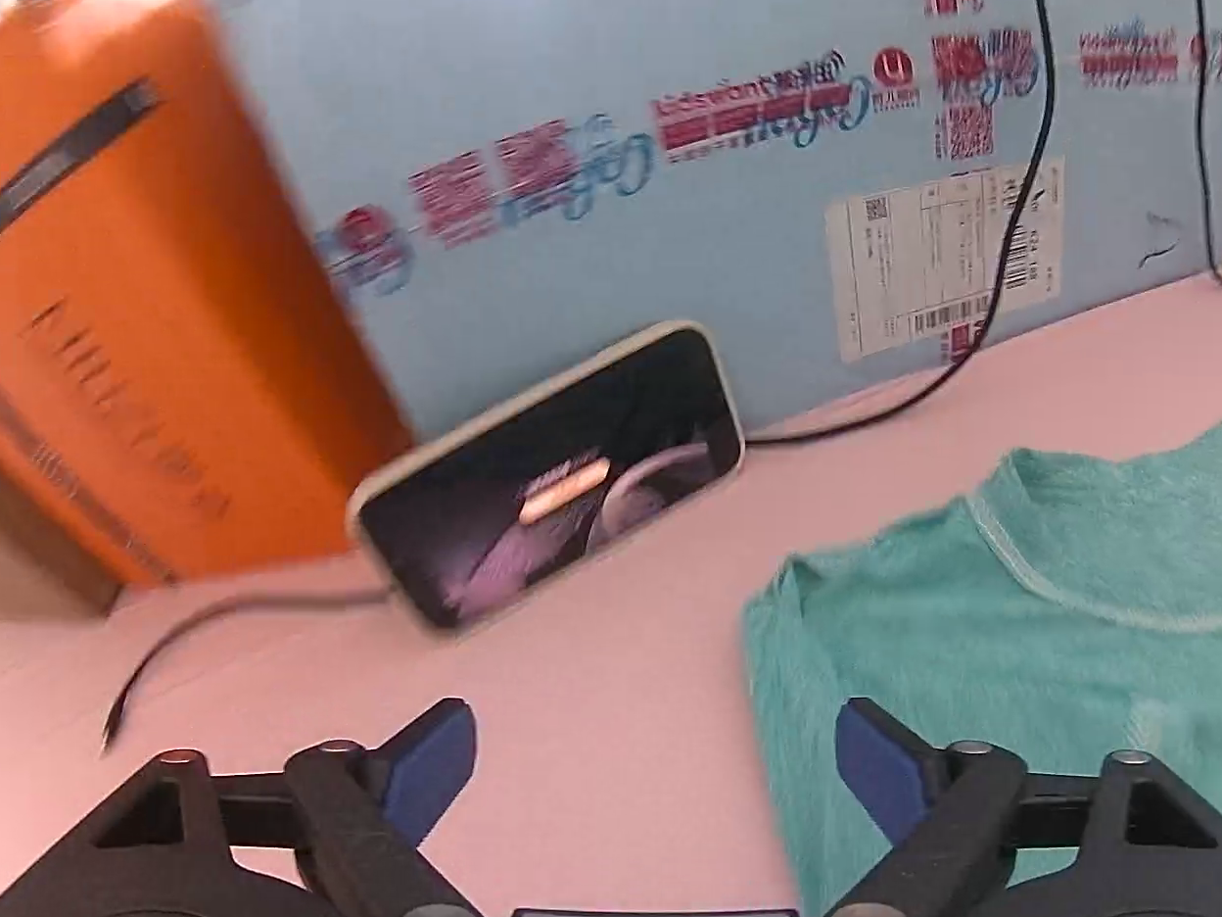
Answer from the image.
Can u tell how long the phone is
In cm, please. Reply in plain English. 15 cm or so.
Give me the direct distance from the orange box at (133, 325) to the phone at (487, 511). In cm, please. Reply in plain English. Just about 16 cm.
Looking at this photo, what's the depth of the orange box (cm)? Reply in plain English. Estimated at 22 cm.
